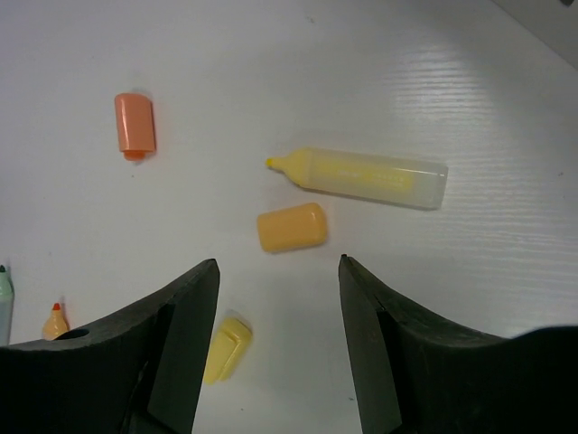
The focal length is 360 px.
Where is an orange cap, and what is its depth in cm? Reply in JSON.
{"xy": [133, 108], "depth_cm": 24.6}
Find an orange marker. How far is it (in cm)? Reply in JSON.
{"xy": [55, 325], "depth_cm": 30.3}
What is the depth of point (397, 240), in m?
0.200
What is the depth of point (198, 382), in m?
0.118
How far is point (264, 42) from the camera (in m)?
0.222
